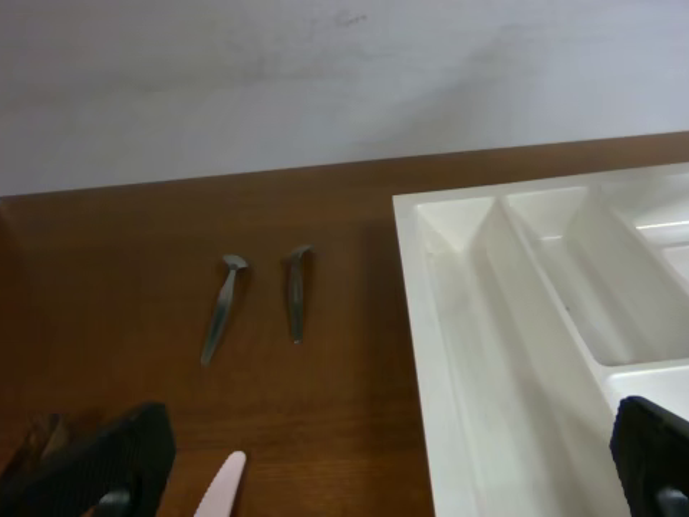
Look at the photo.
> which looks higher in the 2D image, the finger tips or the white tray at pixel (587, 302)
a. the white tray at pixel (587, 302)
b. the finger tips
a
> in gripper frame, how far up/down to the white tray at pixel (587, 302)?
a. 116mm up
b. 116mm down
b
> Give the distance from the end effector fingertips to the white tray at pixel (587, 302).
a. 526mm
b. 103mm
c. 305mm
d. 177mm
c
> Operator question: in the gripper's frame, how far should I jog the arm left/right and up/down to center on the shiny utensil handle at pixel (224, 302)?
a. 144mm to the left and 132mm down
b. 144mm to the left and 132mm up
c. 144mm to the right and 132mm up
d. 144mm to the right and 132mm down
a
